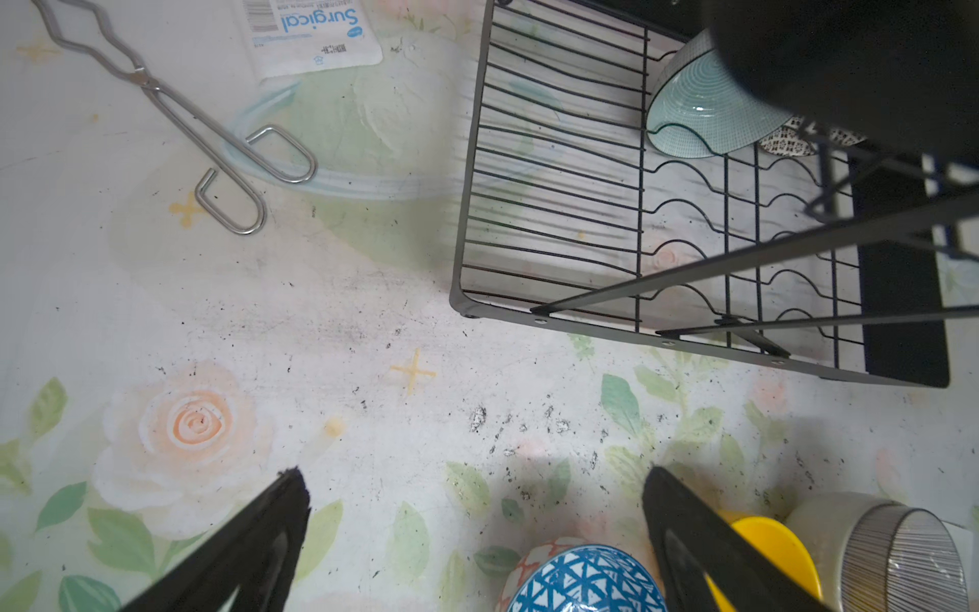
### If a pan meant to centre the white packet at pixel x=301, y=34 went the right way but far too far, which edge of the view would the white packet at pixel x=301, y=34 drift toward, right or left?
Right

### If only the left half of the picture were blacked out, would the white packet at pixel x=301, y=34 be mostly blacked out too?
Yes

